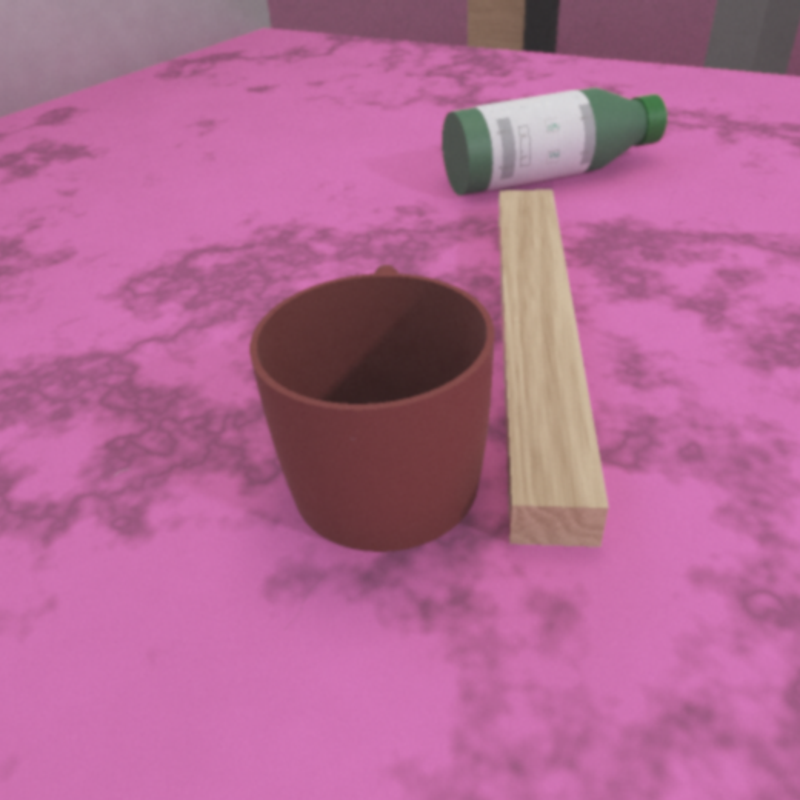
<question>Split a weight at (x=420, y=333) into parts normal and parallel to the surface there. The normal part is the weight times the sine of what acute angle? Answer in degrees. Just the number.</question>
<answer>2</answer>
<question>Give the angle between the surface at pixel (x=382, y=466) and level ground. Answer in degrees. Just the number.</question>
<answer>88</answer>
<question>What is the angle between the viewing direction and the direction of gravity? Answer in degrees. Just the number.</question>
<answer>52</answer>
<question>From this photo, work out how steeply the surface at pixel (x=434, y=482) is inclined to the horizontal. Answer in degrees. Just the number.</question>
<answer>87</answer>
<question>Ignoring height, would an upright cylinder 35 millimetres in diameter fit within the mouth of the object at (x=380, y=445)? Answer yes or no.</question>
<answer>yes</answer>
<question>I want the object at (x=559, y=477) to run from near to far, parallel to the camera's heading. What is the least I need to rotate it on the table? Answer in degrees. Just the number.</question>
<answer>8</answer>
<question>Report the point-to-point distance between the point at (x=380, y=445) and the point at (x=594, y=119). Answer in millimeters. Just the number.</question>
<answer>321</answer>
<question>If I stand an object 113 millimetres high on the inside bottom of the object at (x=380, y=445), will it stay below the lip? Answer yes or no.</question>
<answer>no</answer>
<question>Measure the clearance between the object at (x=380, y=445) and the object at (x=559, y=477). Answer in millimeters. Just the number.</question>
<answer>8</answer>
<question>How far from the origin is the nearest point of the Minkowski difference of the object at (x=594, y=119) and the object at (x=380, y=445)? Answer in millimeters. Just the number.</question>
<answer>167</answer>
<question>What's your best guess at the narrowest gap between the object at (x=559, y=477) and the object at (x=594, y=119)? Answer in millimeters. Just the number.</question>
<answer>26</answer>
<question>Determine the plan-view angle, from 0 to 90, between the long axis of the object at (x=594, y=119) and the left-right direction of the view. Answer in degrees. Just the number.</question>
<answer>17</answer>
